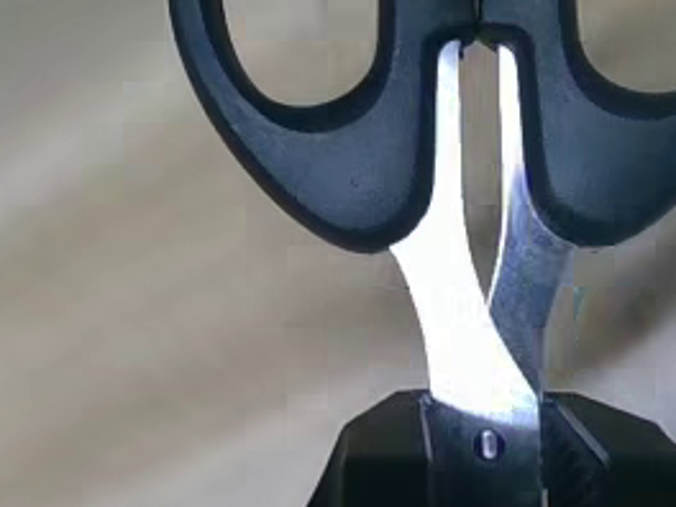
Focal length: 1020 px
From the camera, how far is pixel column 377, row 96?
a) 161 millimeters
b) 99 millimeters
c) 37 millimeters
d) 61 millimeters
b)
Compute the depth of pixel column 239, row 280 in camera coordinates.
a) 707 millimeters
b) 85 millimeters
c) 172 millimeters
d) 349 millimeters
c)
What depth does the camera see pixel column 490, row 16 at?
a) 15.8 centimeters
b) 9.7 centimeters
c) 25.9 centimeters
b)
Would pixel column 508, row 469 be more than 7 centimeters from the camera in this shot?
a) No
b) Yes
b)
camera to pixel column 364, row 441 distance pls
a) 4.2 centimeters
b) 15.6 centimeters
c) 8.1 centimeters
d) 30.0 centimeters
c)
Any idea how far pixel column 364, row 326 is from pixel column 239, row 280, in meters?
0.024 meters.
